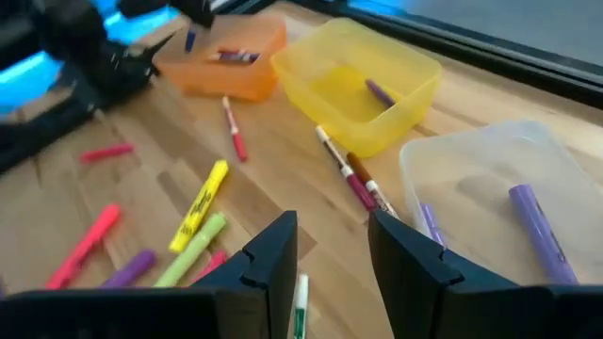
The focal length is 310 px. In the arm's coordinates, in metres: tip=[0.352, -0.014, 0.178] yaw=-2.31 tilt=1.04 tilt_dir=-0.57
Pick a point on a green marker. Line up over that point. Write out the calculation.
Green marker: pixel (304, 309)
Where the gripper would land: (380, 324)
Gap right in the image ≈ -0.062 m
Gap up in the image ≈ 0.014 m
Image right, in the arm's axes = (cos(yaw), sin(yaw)) = (cos(-2.31), sin(-2.31)) = (-0.674, -0.739)
Image up, in the arm's axes = (-sin(yaw), cos(yaw)) = (0.739, -0.674)
Move = gap right * image right + gap up * image up = -0.062 * (-0.674, -0.739) + 0.014 * (0.739, -0.674) = (0.052, 0.036) m
New position = tip + move = (0.352, -0.014) + (0.052, 0.036) = (0.404, 0.022) m
Distance to move = sqrt(0.052^2 + 0.036^2) = 0.063 m
Lined up to begin with (within 0.02 m)? 0.063 >= 0.02, so no
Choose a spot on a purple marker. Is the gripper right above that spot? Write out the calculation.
Purple marker: pixel (526, 206)
Where the gripper would land: (380, 324)
Gap right in the image ≈ 0.141 m
Gap up in the image ≈ 0.088 m
Image right, in the arm's axes = (cos(yaw), sin(yaw)) = (cos(-2.31), sin(-2.31)) = (-0.674, -0.739)
Image up, in the arm's axes = (-sin(yaw), cos(yaw)) = (0.739, -0.674)
Move = gap right * image right + gap up * image up = 0.141 * (-0.674, -0.739) + 0.088 * (0.739, -0.674) = (-0.030, -0.164) m
New position = tip + move = (0.352, -0.014) + (-0.030, -0.164) = (0.322, -0.178) m
Distance to move = sqrt((-0.030)^2 + (-0.164)^2) = 0.167 m
Lined up (within 0.02 m)? 0.167 >= 0.02, so no
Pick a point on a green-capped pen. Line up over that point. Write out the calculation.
Green-capped pen: pixel (212, 227)
Where the gripper would land: (380, 324)
Gap right in the image ≈ -0.161 m
Gap up in the image ≈ 0.098 m
Image right, in the arm's axes = (cos(yaw), sin(yaw)) = (cos(-2.31), sin(-2.31)) = (-0.674, -0.739)
Image up, in the arm's axes = (-sin(yaw), cos(yaw)) = (0.739, -0.674)
Move = gap right * image right + gap up * image up = -0.161 * (-0.674, -0.739) + 0.098 * (0.739, -0.674) = (0.181, 0.053) m
New position = tip + move = (0.352, -0.014) + (0.181, 0.053) = (0.533, 0.039) m
Distance to move = sqrt(0.181^2 + 0.053^2) = 0.189 m
Lined up to begin with (within 0.02 m)? 0.189 >= 0.02, so no
